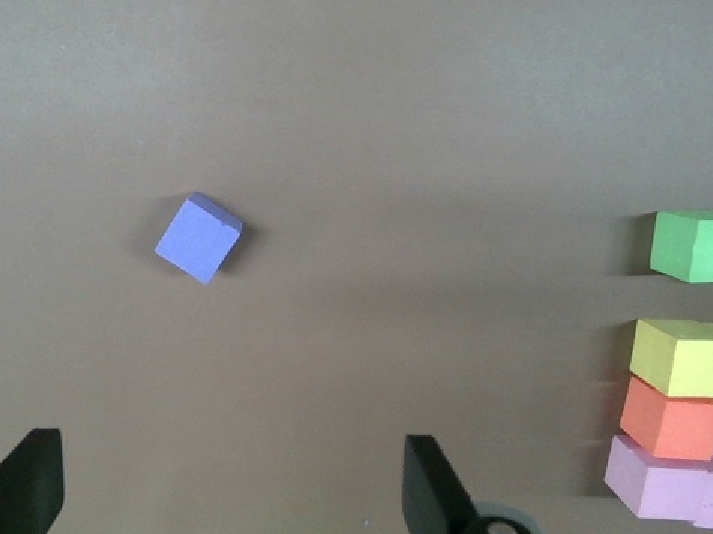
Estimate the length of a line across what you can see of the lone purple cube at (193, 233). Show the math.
Real size ≈ 6.2 cm
Edge pixels: (171, 219), (228, 255)
Size in pixels = √((228 - 171)² + (255 - 219)²) = 67 px
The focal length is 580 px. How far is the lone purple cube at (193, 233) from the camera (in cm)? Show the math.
Depth = focal length · real size / size in pixels = 580 · 6.2 / 67 = 53.7 cm
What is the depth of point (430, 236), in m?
0.598
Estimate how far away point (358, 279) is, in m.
0.608
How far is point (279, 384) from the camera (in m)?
0.634
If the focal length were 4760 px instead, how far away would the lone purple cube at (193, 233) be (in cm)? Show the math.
Depth = focal length · real size / size in pixels = 4760 · 6.2 / 67 = 440.5 cm
